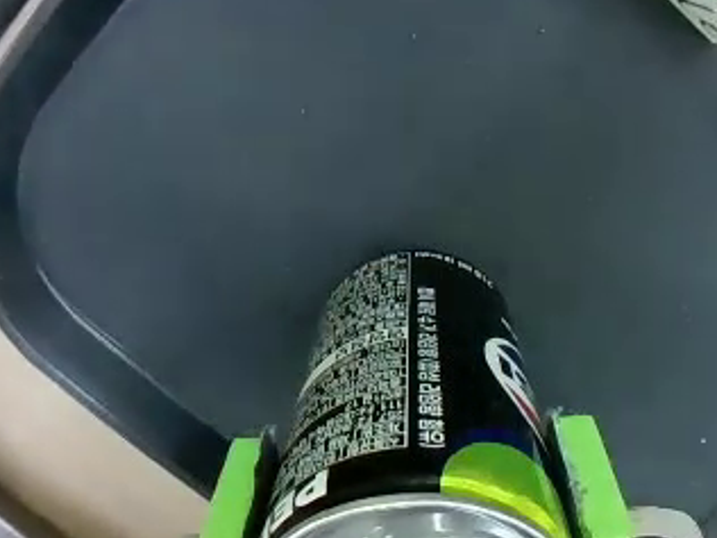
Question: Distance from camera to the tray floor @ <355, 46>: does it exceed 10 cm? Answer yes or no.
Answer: yes

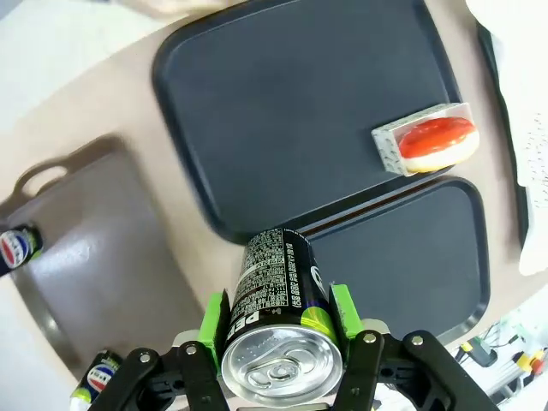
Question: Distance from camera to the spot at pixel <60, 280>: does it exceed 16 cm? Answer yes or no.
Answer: yes

